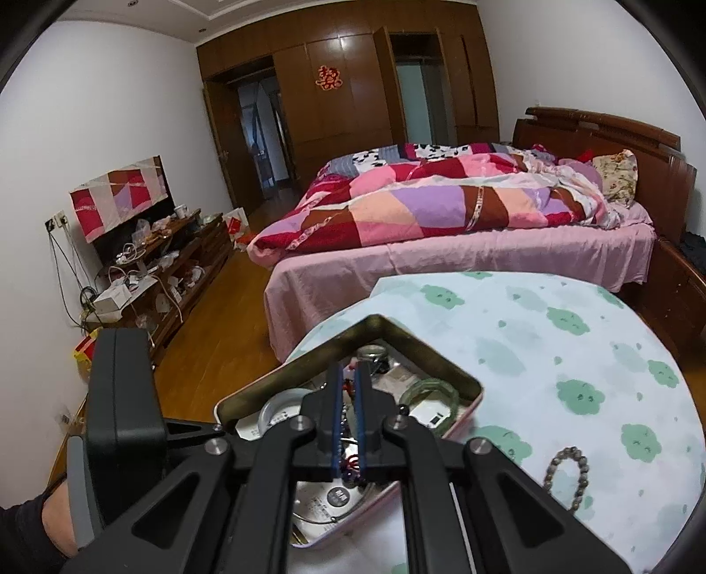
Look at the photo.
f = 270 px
**Question:** How far off is the tin at [283, 380] from whoever took this picture?
**Answer:** 0.26m.

**Question:** Relative to the camera, is pixel [451, 141] nearer than the patchwork bed at [441, 208]? (Y/N)
**Answer:** N.

**Question:** I'm trying to tell which is farther from the camera, pixel [257, 190] or pixel [339, 72].
**Answer:** Pixel [257, 190].

**Question:** Of the two, pixel [490, 404] and pixel [181, 175], which is closest to the camera?
**Answer:** Pixel [490, 404].

**Question:** Depth to pixel [329, 135], please.
**Answer:** 2.80m.

**Question:** please estimate depth for pixel [318, 74]
**Answer:** 2.31m.

